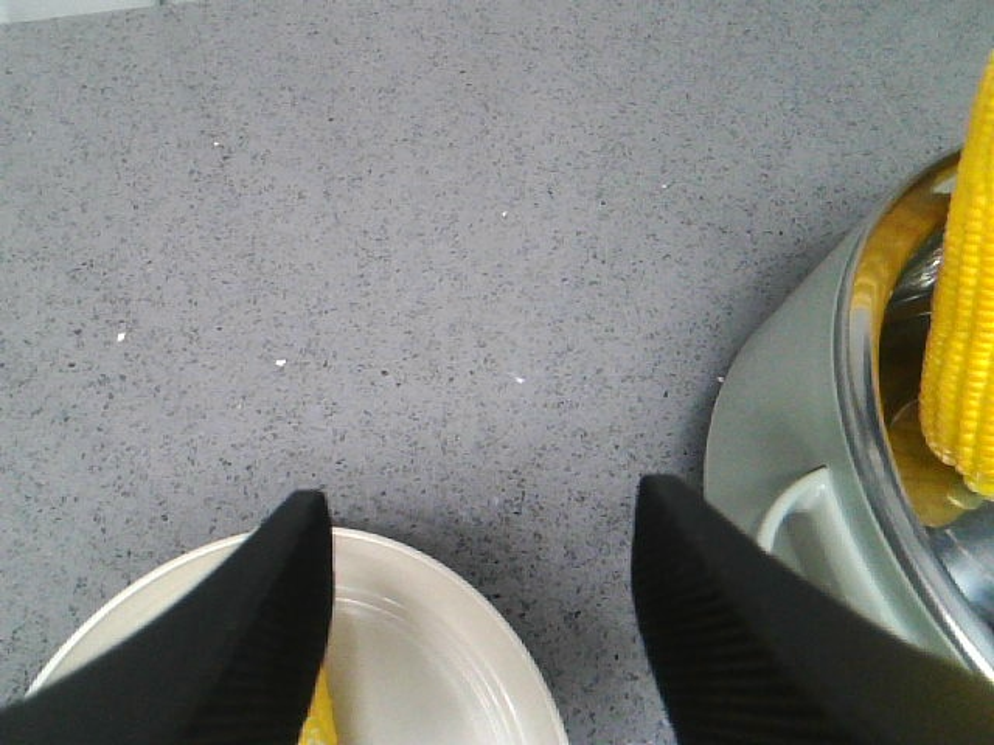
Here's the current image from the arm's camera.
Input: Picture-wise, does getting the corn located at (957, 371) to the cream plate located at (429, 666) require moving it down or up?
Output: Down
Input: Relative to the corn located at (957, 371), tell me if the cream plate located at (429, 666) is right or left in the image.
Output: Left
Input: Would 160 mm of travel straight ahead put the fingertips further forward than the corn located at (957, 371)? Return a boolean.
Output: True
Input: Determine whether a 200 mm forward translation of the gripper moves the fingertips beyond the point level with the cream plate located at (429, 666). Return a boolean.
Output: True
